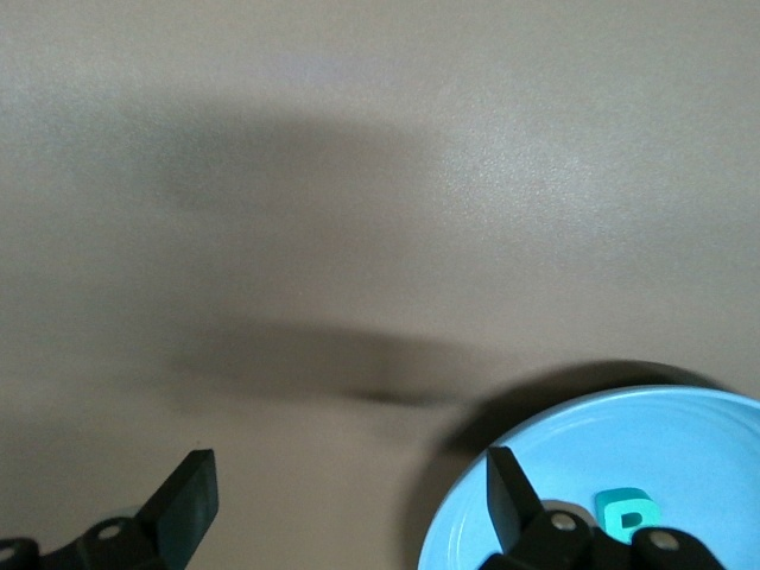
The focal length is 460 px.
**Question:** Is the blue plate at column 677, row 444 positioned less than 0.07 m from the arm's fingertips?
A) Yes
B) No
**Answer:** B)

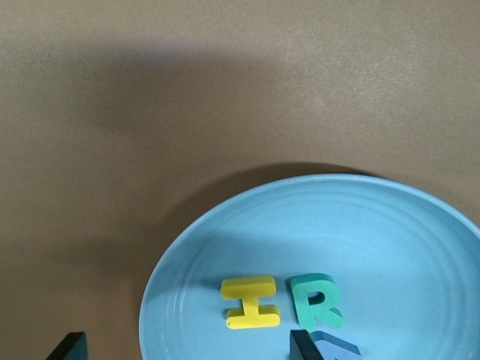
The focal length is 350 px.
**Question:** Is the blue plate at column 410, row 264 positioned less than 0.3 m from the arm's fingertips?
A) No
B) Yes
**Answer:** B)

